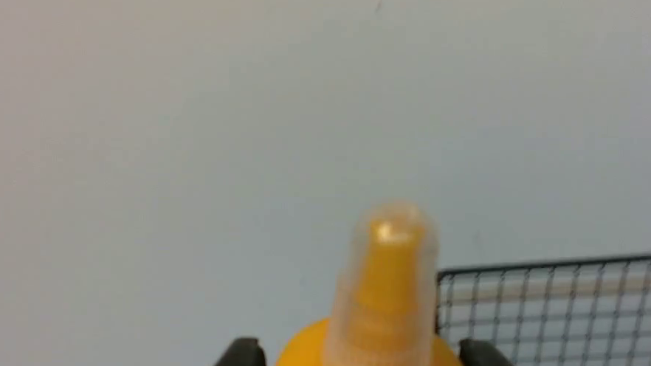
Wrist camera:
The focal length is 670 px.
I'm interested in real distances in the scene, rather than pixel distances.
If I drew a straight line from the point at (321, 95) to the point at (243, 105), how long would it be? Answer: I'd say 4.1 centimetres.
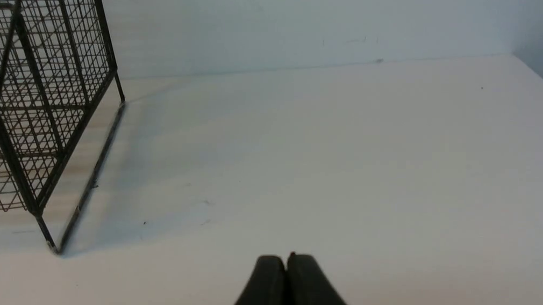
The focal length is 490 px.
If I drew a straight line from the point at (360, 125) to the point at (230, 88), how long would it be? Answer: I'd say 15.5 centimetres.
